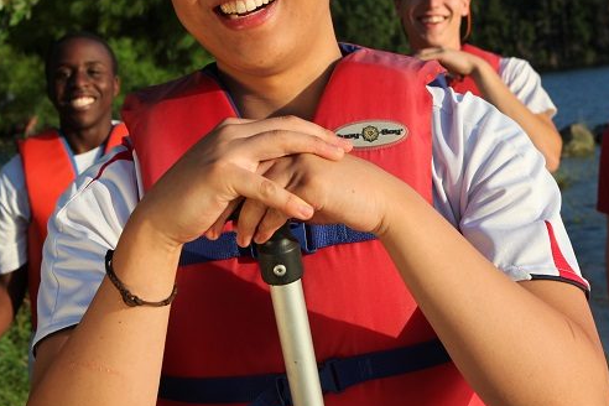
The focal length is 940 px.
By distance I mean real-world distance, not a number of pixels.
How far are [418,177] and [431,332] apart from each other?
259mm

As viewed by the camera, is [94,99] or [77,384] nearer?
[77,384]

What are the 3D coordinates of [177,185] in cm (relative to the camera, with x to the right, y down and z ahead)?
(-17, -3, 130)

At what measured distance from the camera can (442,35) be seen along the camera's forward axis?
400 cm

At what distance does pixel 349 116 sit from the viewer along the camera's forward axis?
1649 millimetres

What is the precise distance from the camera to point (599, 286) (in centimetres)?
1250

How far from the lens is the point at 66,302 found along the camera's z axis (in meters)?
1.56

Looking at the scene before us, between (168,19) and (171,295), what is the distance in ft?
30.3

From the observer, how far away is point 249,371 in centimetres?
159

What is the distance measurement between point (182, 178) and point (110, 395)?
34cm

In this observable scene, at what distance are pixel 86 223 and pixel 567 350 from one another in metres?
0.81

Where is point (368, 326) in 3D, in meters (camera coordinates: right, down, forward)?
(0.11, 0.20, 1.58)

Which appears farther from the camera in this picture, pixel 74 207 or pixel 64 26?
pixel 64 26

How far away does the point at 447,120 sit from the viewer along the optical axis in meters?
1.63

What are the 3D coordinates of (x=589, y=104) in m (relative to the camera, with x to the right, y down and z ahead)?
(14.42, -4.95, 46.47)

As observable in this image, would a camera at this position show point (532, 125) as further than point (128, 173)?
Yes

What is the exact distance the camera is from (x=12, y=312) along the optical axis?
4.04 meters

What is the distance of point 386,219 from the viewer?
4.27 feet

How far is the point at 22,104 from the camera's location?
423 inches

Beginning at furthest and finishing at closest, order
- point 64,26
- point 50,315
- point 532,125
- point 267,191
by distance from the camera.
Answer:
point 64,26, point 532,125, point 50,315, point 267,191

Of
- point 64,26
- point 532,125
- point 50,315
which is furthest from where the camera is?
point 64,26

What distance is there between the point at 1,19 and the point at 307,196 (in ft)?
23.7

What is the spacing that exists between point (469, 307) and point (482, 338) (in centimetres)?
5
